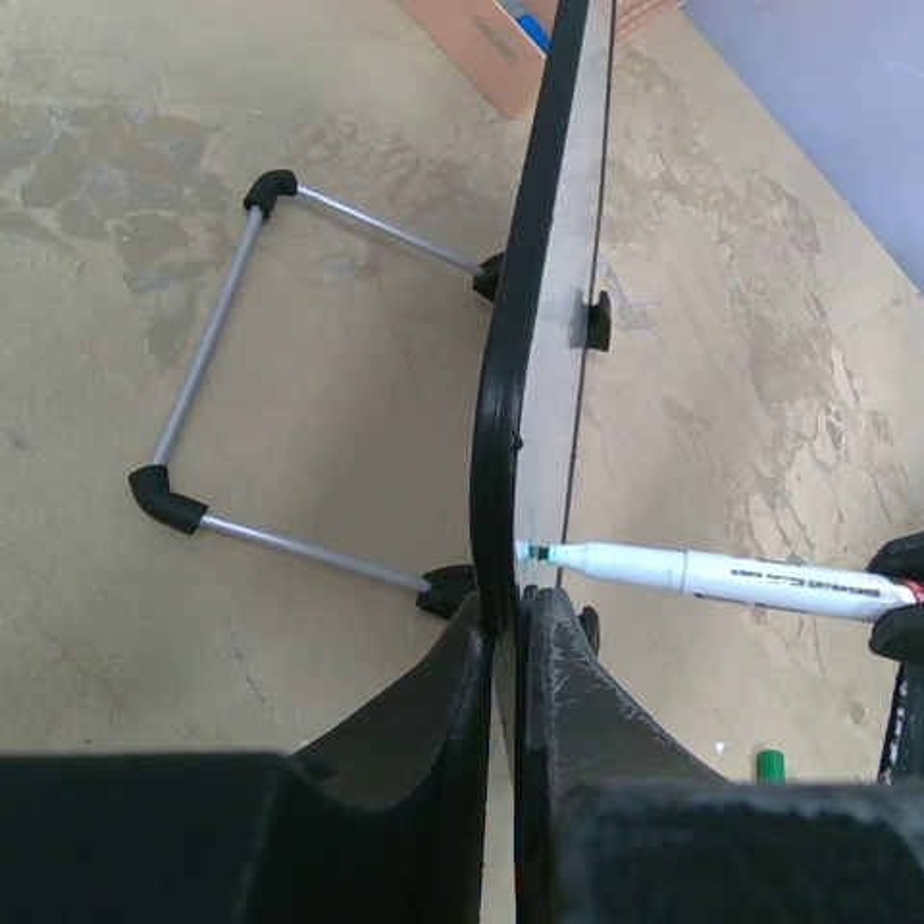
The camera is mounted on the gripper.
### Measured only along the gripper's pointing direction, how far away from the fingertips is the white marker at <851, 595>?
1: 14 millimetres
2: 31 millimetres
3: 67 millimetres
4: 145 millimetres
1

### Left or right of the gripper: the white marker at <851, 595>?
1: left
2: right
2

